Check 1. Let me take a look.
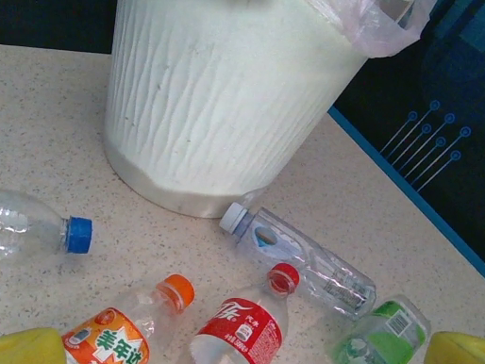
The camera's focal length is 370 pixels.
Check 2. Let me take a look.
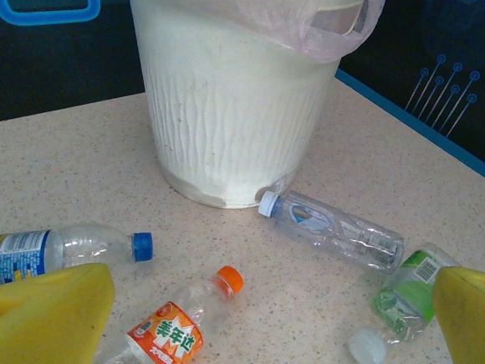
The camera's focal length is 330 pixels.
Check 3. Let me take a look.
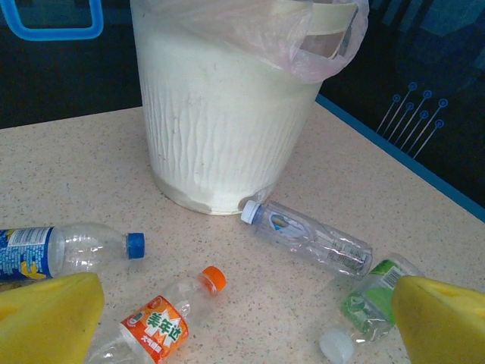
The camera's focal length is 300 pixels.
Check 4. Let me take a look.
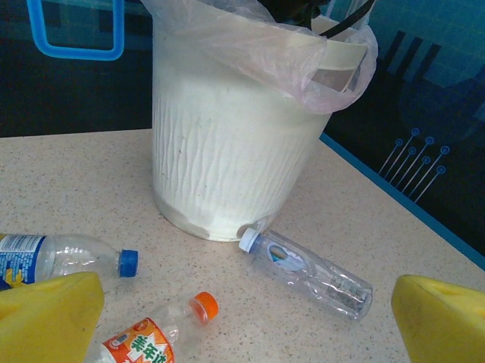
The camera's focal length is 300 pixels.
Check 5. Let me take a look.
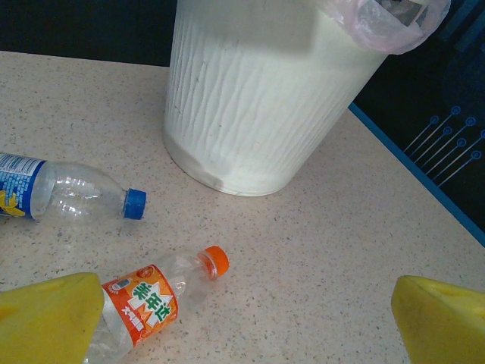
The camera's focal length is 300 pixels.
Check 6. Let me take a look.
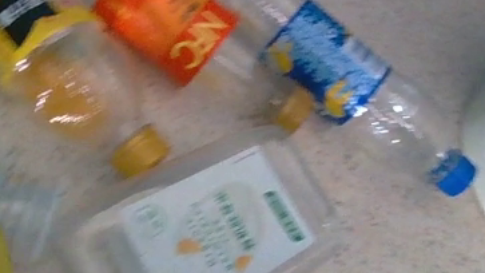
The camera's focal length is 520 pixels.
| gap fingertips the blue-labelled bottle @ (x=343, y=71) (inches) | 10.5 |
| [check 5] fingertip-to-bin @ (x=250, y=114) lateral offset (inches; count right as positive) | 0.1 |
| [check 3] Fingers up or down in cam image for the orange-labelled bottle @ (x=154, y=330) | down |
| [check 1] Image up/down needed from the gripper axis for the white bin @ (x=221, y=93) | up |
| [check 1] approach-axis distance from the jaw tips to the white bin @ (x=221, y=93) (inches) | 9.5 |
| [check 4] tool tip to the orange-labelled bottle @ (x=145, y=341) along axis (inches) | 3.7 |
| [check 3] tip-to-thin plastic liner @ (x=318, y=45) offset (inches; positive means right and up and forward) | (2.7, 2.4, 9.8) |
